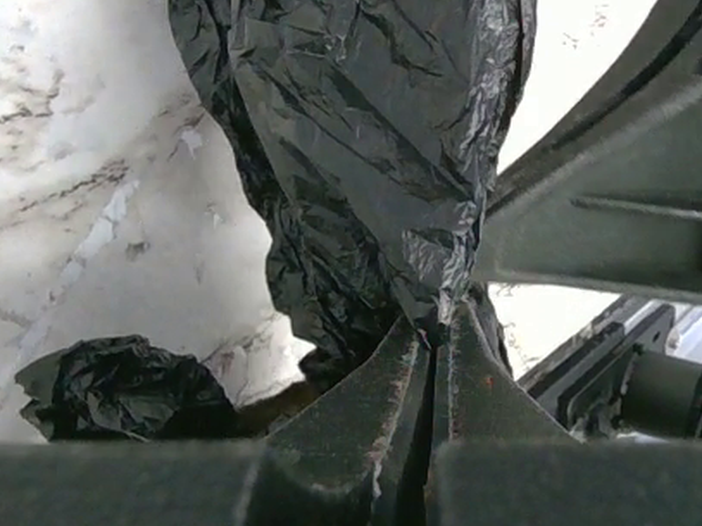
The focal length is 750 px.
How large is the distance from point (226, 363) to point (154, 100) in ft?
0.31

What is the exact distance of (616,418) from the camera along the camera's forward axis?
1.755 ft

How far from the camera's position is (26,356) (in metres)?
0.22

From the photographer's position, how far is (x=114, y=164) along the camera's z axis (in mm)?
226

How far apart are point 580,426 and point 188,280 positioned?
34.1cm

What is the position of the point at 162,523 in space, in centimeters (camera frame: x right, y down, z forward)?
(-0.8, 1.1, 3.4)

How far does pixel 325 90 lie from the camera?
0.15 meters

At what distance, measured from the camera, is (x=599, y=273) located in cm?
18.8

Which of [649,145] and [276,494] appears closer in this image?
[276,494]

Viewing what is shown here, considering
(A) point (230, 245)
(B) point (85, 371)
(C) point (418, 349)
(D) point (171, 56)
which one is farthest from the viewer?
(A) point (230, 245)

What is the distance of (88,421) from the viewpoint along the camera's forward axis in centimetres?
20.9

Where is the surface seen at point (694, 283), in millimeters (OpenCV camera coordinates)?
(91, 6, 188)

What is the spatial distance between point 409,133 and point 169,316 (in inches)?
5.36

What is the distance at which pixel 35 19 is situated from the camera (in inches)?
7.97

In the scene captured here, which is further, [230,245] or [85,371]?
[230,245]

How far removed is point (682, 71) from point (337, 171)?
0.292ft

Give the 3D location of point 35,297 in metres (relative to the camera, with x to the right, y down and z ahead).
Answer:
(-0.084, 0.009, 0.218)

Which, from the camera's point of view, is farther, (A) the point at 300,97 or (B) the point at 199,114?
(B) the point at 199,114

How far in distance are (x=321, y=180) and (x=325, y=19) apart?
1.24 inches

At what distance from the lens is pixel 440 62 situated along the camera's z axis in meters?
0.14

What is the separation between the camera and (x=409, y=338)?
0.389 ft

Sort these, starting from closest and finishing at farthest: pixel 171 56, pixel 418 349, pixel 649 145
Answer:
pixel 418 349 → pixel 649 145 → pixel 171 56
